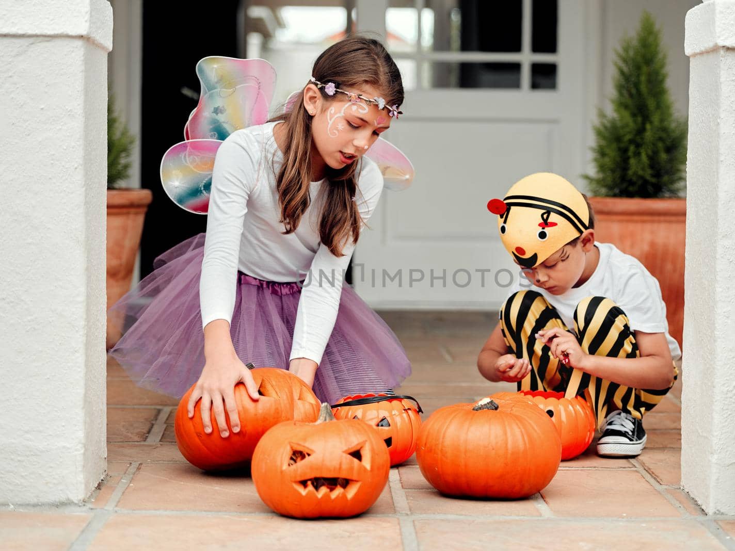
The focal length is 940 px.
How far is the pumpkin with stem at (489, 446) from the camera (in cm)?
220.5
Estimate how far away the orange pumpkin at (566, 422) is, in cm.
258.2
